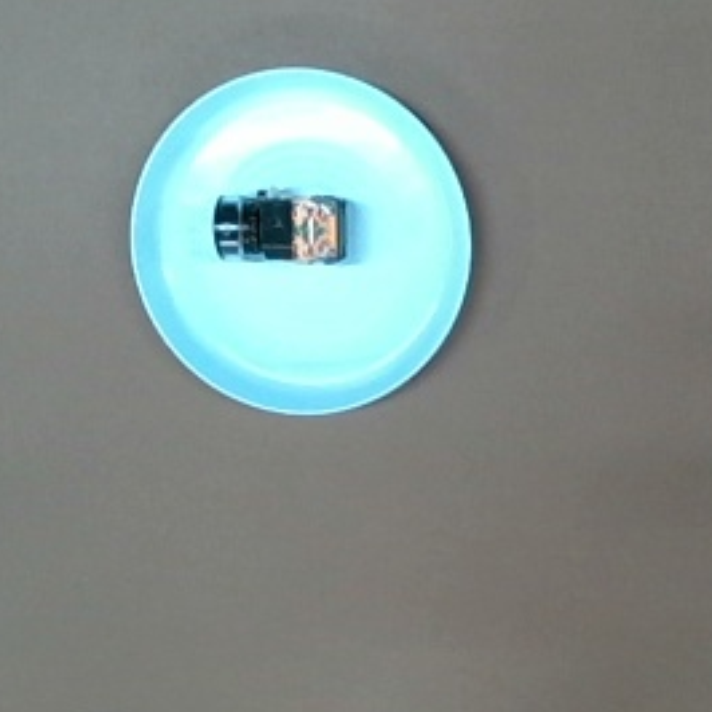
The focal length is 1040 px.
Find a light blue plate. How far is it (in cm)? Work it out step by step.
Position in the image: (290, 338)
Endpoints: (301, 70), (301, 413)
Span in pixels = 413 − 70 = 343 px
Real span ≈ 18.4 cm
Depth = focal length × real span ÷ span in pixels = 1040 × 18.4 ÷ 343 = 55.8 cm
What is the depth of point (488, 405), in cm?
58.6
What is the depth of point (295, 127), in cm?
55.5
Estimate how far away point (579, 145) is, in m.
0.56
